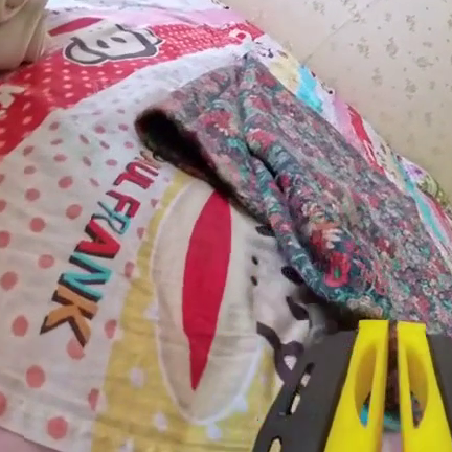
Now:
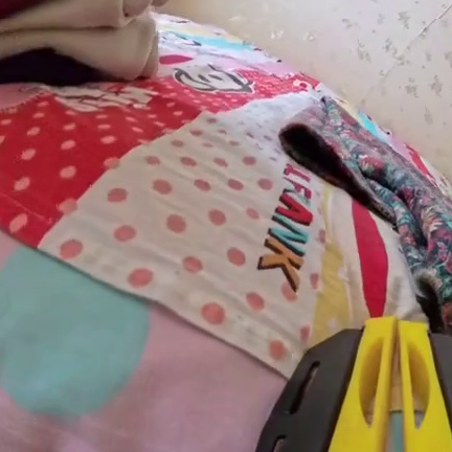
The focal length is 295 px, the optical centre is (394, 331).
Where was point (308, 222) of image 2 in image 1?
[113, 254]
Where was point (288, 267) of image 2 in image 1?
[77, 319]
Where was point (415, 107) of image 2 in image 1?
[364, 68]
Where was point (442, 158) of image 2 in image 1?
[385, 123]
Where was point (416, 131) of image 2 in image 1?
[362, 92]
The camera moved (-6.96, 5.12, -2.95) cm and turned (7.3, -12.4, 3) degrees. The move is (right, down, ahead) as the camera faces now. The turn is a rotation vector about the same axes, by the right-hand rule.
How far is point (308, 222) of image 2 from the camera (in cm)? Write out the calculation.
In image 1: (113, 254)
Lens distortion: too large to triangulate
Estimated depth ≈ 17.1 cm
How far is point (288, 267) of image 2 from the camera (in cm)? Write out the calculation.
In image 1: (77, 319)
Lens distortion: too large to triangulate
Estimated depth ≈ 14.5 cm
